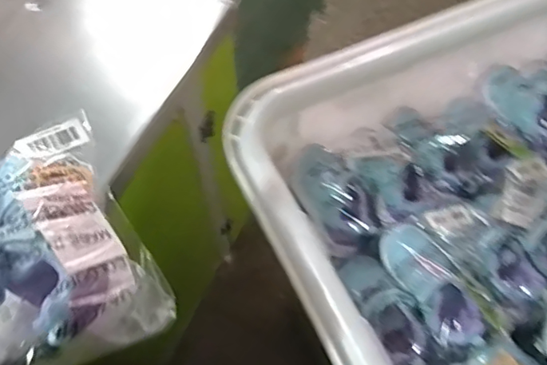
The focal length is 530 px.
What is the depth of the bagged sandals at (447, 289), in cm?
61.9
